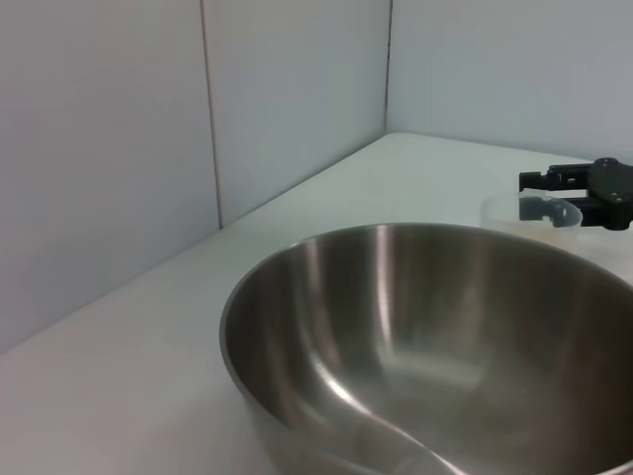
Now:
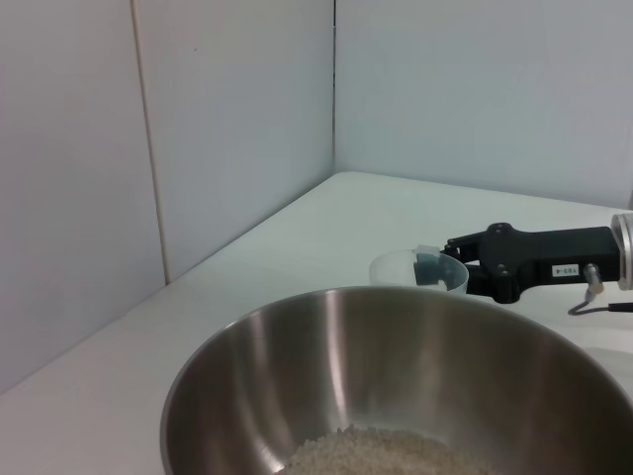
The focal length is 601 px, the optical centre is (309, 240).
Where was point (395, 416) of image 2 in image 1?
[437, 347]
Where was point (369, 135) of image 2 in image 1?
[420, 97]
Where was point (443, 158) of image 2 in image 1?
[494, 122]
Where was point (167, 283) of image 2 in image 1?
[221, 227]
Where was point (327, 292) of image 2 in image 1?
[378, 226]
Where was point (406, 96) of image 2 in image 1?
[460, 58]
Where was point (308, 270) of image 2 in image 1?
[356, 221]
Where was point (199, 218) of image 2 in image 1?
[254, 167]
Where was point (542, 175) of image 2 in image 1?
[595, 141]
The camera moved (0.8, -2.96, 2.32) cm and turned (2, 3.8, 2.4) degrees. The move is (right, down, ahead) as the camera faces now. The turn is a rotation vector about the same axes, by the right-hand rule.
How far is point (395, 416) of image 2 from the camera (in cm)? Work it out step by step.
In image 1: (437, 347)
Lens distortion: small
With the camera's turn undone = (437, 347) rotated by (-2, -3.8, -2.4) degrees = (401, 363)
Disparity in y = 363 - 416 = -53 px
Pixels from centre = 363 - 240 = 123 px
Depth = (focal length * move down - pixels from centre * move ahead) / disparity = (601 * (-2.96) - 123 * 2.32) / (-53) = (-1778.96 - 285.36) / (-53) = -2064.32 / (-53) = 38.9 cm
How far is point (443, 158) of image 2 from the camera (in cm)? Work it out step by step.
In image 1: (494, 122)
Lens distortion: small
With the camera's turn undone = (494, 122) rotated by (-2, -3.8, -2.4) degrees = (446, 139)
Disparity in y = 139 - 158 = -19 px
Pixels from centre = 139 - 240 = -101 px
Depth = (focal length * move down - pixels from centre * move ahead) / disparity = (601 * (-2.96) - (-101) * 2.32) / (-19) = (-1778.96 - (-234.32)) / (-19) = -1544.64 / (-19) = 81.3 cm
